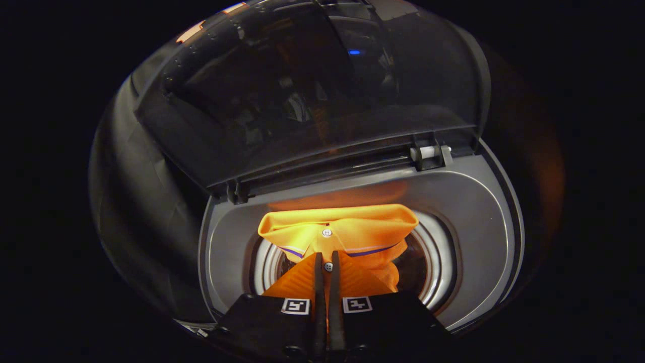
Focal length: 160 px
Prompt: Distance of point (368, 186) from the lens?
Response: ~13.1 centimetres

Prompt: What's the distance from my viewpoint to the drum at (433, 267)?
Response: ~12.8 centimetres

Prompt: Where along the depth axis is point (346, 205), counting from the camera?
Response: ~15.5 centimetres

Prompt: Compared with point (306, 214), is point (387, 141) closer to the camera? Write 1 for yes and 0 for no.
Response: 1

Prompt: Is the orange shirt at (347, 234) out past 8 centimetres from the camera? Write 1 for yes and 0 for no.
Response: 1

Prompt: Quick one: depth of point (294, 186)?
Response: ~15.5 centimetres

